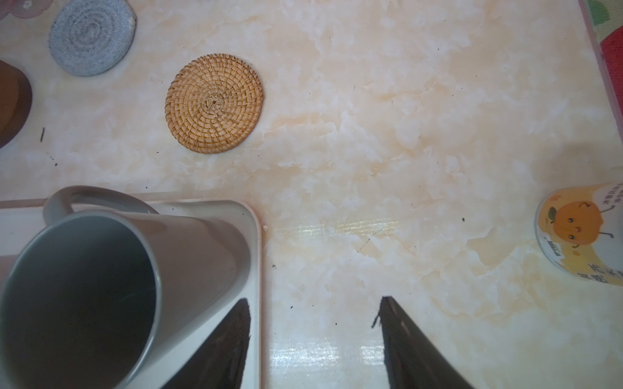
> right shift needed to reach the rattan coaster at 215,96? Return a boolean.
false
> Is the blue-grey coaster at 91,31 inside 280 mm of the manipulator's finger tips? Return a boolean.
false
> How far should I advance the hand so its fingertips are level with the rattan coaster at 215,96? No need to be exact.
19 cm
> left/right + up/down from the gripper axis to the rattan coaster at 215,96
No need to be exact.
left by 10 cm and up by 6 cm
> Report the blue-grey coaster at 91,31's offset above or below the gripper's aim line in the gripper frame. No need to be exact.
up by 12 cm
